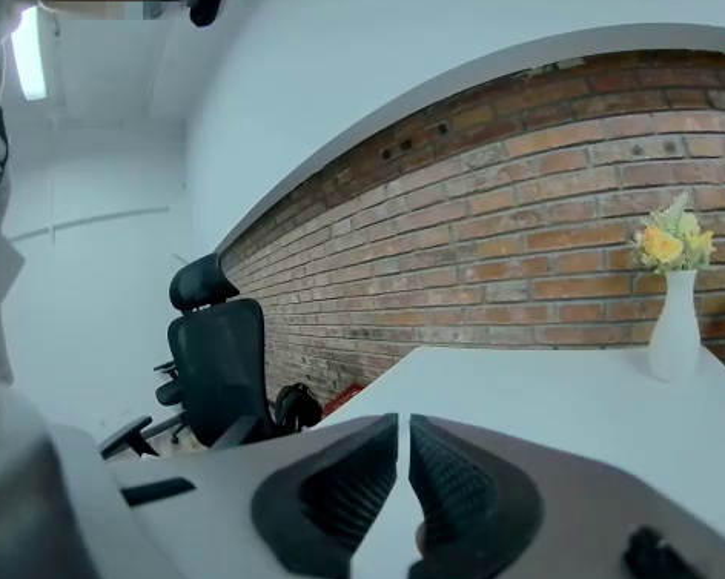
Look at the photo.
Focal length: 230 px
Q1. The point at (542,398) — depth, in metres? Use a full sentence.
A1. In camera coordinates, the point at (542,398) has a depth of 0.324 m.

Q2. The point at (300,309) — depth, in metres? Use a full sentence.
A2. In camera coordinates, the point at (300,309) has a depth of 1.238 m.

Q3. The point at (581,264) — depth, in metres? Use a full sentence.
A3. In camera coordinates, the point at (581,264) has a depth of 0.387 m.

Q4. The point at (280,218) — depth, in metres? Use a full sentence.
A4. In camera coordinates, the point at (280,218) has a depth of 1.198 m.

